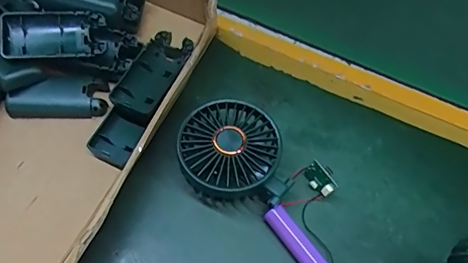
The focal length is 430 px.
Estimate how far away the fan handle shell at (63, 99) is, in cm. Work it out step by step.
Edges: (5, 102), (107, 102)
Actual size: about 9.9 cm
Apparent size = 107 - 5 = 102 px
Distance = focal length * actual size / apparent size = 430 * 9.9 / 102 = 41.7 cm
